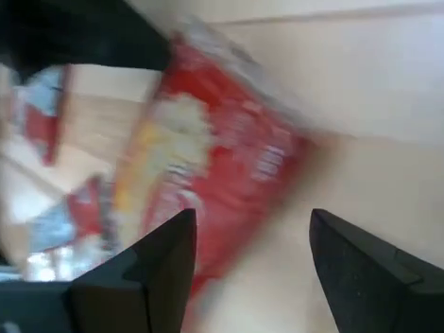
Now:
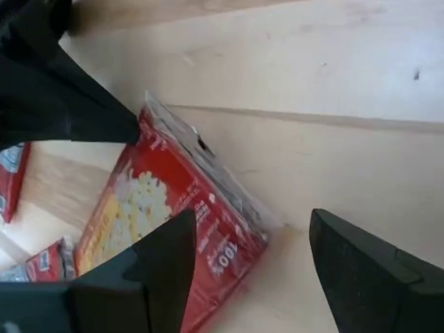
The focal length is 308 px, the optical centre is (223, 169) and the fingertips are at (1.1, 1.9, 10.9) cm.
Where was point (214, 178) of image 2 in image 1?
[254, 88]
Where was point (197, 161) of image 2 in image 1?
[236, 75]
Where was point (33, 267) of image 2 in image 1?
[72, 206]
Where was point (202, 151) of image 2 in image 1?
[242, 64]
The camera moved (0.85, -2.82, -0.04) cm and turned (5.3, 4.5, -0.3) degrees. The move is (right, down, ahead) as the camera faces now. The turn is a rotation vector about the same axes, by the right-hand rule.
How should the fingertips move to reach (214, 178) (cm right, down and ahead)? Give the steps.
Match in image 1: (254, 88)
Lens distortion: small
Without the rotation = (254, 88) rotated by (-5.3, -4.5, 0.3) degrees = (230, 118)
Disparity in y = 118 - 178 = -60 px
Pixels from centre = 118 - 169 = -51 px
Depth = (focal length * move down - pixels from centre * move ahead) / disparity = (308 * (-2.82) - (-51) * (-0.04)) / (-60) = (-868.56 - 2.04) / (-60) = -870.6 / (-60) = 14.5 cm
Right of the camera = (x - centre x) * depth / focal length = (214 - 223) * 14.5 / 308 = -0.4 cm
Down from the camera = (y - centre y) * depth / focal length = (178 - 169) * 14.5 / 308 = 0.4 cm
Offset = (right, down, depth) - fingertips = (-0.4, 0.4, 14.5) - (1.1, 1.9, 10.9) = (-1.5, -1.5, 3.6) cm
If I closed now, would that point be between the fingertips? no
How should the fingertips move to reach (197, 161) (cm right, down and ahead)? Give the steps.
Match in image 1: (236, 75)
Lens distortion: small
Without the rotation = (236, 75) rotated by (-5.3, -4.5, 0.3) degrees = (212, 105)
Disparity in y = 105 - 161 = -56 px
Pixels from centre = 105 - 169 = -64 px
Depth = (focal length * move down - pixels from centre * move ahead) / disparity = (308 * (-2.82) - (-64) * (-0.04)) / (-56) = (-868.56 - 2.56) / (-56) = -871.12 / (-56) = 15.6 cm
Right of the camera = (x - centre x) * depth / focal length = (197 - 223) * 15.6 / 308 = -1.3 cm
Down from the camera = (y - centre y) * depth / focal length = (161 - 169) * 15.6 / 308 = -0.4 cm
Offset = (right, down, depth) - fingertips = (-1.3, -0.4, 15.6) - (1.1, 1.9, 10.9) = (-2.4, -2.3, 4.7) cm
If I closed now, would that point be between the fingertips? no
